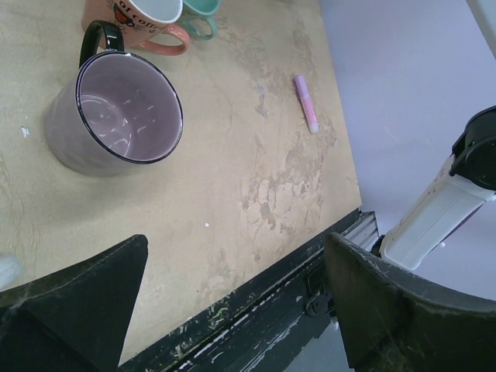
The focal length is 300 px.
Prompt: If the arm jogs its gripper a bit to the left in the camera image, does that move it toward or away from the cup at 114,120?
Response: toward

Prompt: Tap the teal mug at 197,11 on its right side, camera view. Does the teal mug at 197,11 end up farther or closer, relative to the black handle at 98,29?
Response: closer

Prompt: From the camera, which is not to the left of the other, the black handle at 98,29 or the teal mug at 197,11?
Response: the teal mug

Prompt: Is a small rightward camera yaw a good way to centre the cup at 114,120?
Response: no

